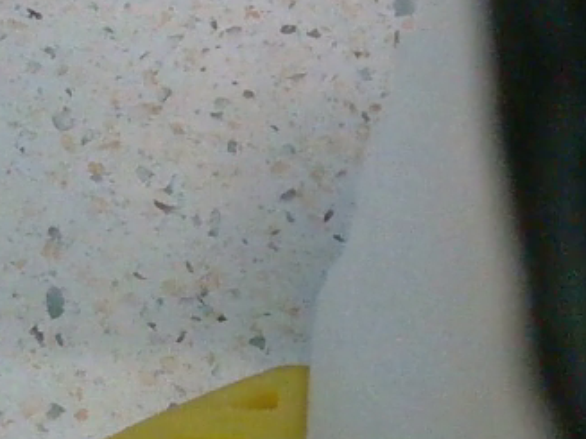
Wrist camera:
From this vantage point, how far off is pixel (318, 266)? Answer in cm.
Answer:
I'd say 13.1 centimeters.
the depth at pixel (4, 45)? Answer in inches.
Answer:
I'd estimate 5.0 inches.
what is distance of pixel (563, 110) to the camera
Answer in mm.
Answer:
About 139 millimeters.
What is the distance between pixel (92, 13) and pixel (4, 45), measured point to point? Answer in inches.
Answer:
Looks like 0.7 inches.
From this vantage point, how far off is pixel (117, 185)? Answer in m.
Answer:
About 0.130 meters.
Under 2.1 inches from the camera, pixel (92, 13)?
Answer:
No
